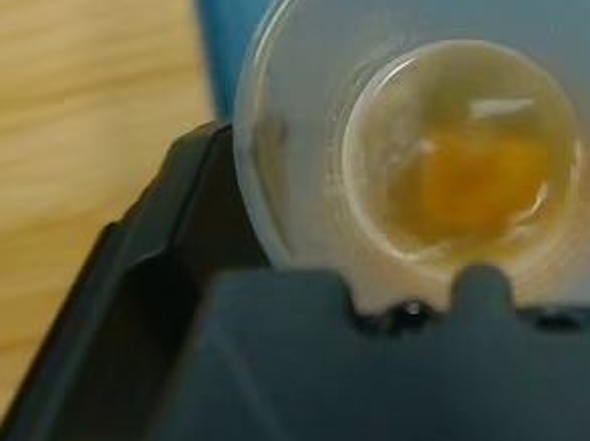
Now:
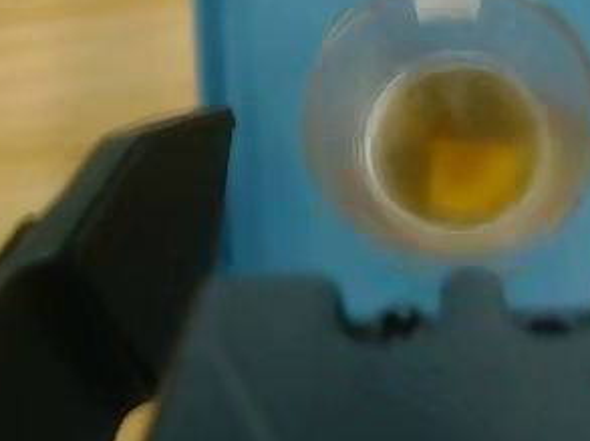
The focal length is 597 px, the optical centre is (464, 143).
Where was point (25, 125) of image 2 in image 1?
[43, 71]
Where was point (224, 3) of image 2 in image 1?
out of view
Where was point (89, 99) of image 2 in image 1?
[99, 42]
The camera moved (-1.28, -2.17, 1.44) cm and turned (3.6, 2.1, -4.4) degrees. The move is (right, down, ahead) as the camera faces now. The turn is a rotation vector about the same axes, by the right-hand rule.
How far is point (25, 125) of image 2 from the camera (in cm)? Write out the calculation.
Match in image 1: (43, 71)
Lens distortion: small
Corrected for the turn = (43, 71) rotated by (-3.6, -2.1, 4.4) degrees = (18, 74)
Disparity in y = 74 - 125 = -51 px
Pixels from centre = 74 - 143 = -69 px
Depth = (focal length * move down - pixels from centre * move ahead) / disparity = (597 * (-2.17) - (-69) * 1.44) / (-51) = (-1295.49 - (-99.36)) / (-51) = -1196.13 / (-51) = 23.5 cm
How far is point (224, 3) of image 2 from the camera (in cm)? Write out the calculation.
Match in image 1: out of view, so can't triangulate
Depth ~ 23.4 cm
